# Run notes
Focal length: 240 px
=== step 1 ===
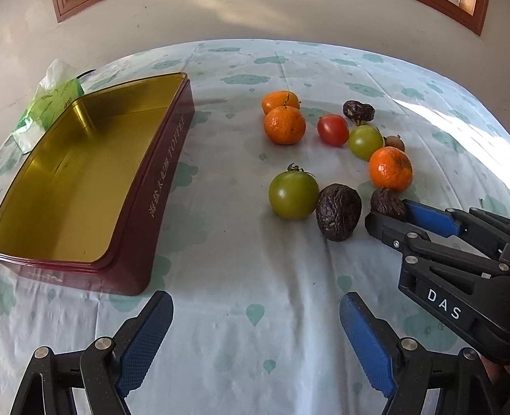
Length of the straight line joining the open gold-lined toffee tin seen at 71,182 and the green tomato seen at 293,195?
~23.5 centimetres
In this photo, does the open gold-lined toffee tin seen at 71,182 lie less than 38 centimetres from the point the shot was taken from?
yes
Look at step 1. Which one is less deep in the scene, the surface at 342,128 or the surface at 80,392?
the surface at 80,392
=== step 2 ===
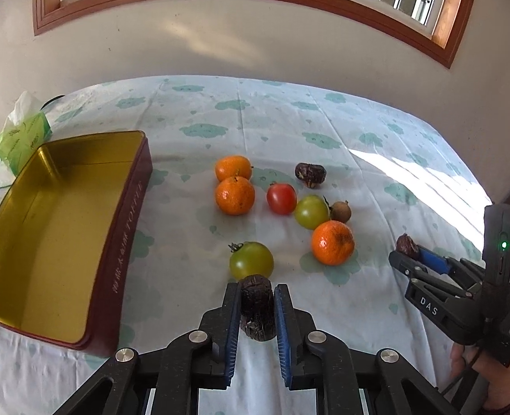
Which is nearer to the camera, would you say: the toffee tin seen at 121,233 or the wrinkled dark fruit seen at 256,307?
the wrinkled dark fruit
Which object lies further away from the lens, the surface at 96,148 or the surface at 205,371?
the surface at 96,148
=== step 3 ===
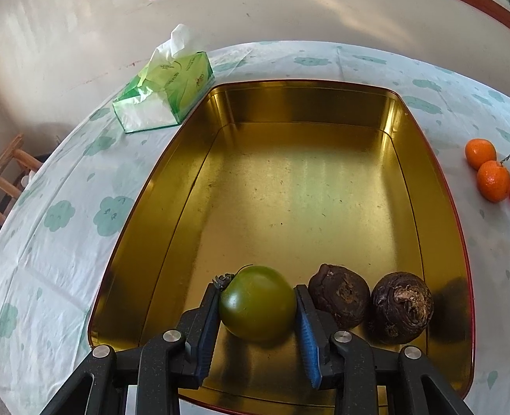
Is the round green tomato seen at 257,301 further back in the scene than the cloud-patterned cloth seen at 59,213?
no
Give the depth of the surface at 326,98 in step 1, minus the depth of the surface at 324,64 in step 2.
-37.3 centimetres
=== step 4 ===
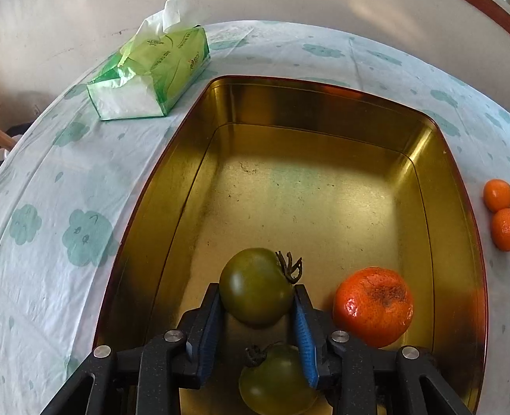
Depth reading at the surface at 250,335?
~11.5 centimetres
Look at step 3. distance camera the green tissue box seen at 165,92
~24.1 centimetres
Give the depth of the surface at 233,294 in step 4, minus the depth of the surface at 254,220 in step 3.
-6.7 centimetres
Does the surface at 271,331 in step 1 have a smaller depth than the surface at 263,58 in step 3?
yes
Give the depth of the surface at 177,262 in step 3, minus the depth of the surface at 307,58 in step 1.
-24.3 centimetres
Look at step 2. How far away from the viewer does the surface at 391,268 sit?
~23.2 centimetres
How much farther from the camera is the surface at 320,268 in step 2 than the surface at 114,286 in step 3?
11.6 centimetres
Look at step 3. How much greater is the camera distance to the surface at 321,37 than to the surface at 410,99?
~31.2 centimetres
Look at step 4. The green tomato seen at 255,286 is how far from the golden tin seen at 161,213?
~6.5 centimetres
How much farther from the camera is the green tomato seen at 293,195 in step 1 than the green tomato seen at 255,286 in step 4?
6.5 centimetres
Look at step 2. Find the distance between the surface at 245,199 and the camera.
~23.4 centimetres
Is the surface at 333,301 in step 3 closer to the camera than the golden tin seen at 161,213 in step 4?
yes
